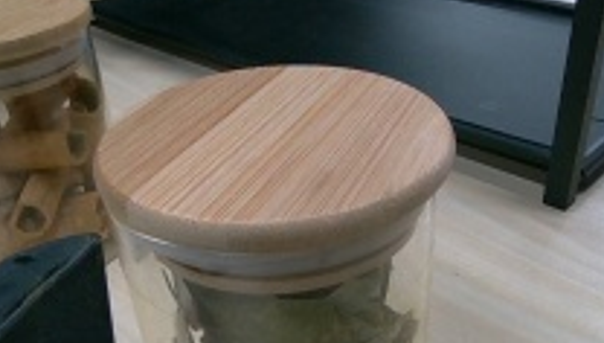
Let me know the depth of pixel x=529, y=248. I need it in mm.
around 218mm

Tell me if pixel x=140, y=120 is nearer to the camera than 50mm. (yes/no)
no

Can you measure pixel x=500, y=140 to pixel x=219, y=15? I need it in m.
around 0.271m

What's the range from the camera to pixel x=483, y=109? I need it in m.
around 0.307m

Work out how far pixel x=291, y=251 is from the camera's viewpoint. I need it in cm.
around 9.4cm

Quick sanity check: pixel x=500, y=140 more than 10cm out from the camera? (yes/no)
yes

